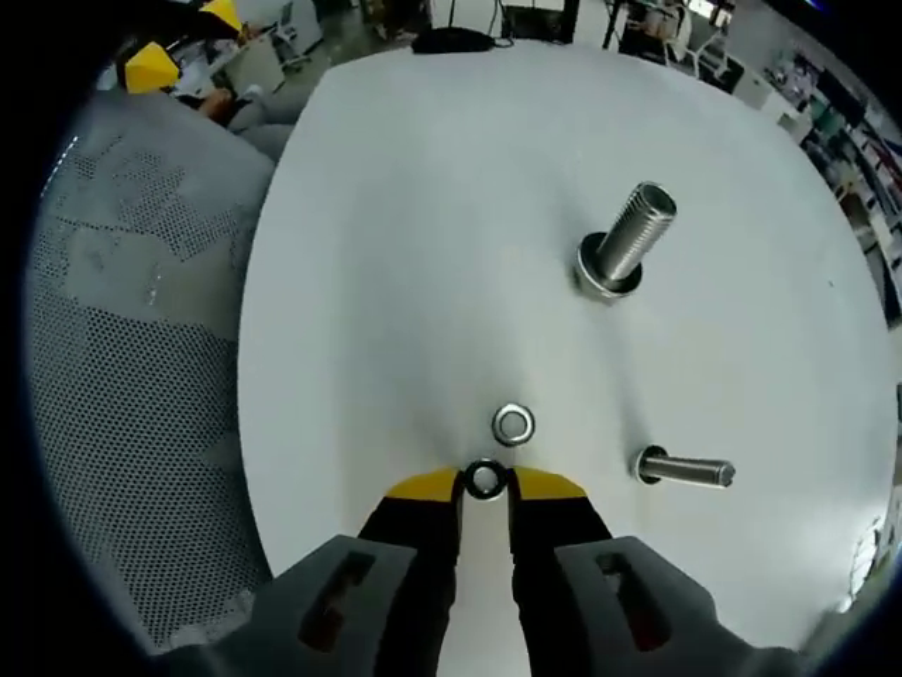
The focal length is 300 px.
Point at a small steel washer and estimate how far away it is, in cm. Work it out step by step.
Position in the image: (512, 409)
Edge pixels: (492, 425), (534, 425)
Size in the image = 534 − 492 = 42 px
Actual size ≈ 2.0 cm
Depth = focal length × actual size / size in the image = 300 × 2.0 / 42 = 14.3 cm
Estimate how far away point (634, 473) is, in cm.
12.1
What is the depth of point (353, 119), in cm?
20.9
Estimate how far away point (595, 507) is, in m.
0.12
